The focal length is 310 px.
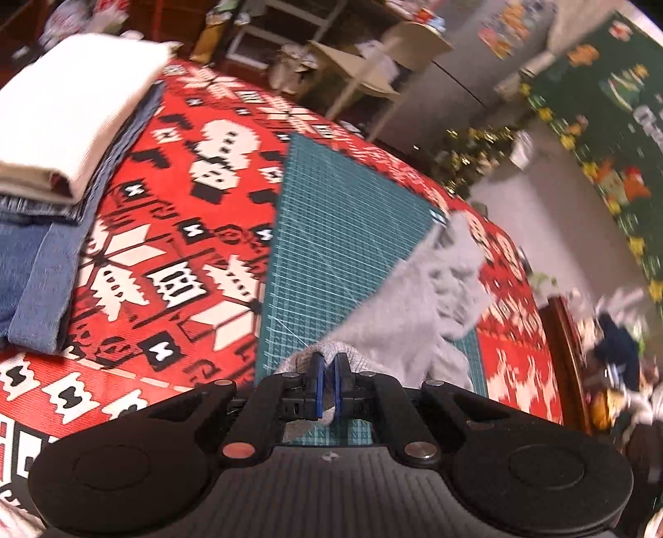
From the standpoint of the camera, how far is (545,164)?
46.73 inches

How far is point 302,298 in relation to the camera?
10.38 inches

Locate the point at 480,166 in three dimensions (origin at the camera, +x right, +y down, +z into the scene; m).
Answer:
(0.820, -0.673, 1.459)

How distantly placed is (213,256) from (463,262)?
290mm

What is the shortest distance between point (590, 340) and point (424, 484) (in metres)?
1.081

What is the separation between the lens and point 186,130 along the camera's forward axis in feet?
0.922

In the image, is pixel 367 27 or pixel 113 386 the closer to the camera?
pixel 113 386

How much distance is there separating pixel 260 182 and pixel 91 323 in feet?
0.715

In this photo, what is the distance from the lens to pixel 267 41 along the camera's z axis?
134.2cm

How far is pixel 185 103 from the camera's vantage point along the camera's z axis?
0.301 metres

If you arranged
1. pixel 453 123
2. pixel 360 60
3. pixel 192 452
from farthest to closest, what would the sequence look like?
1. pixel 453 123
2. pixel 360 60
3. pixel 192 452

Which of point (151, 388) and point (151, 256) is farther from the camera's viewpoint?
point (151, 256)

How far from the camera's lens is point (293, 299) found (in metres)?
0.258

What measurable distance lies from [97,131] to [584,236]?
1.528 meters

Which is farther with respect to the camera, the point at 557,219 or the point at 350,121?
the point at 350,121

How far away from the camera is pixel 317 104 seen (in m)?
1.400

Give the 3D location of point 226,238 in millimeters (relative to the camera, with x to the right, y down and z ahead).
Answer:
(-89, -43, 252)

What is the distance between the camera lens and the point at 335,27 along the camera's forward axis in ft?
4.236

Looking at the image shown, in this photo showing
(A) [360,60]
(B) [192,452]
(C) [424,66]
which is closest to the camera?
(B) [192,452]

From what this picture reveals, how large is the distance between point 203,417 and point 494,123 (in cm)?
194.7

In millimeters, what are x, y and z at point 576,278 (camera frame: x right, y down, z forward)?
(1056, -45, 1017)

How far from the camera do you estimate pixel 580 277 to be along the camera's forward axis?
0.996m

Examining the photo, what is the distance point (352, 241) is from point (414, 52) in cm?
98.2
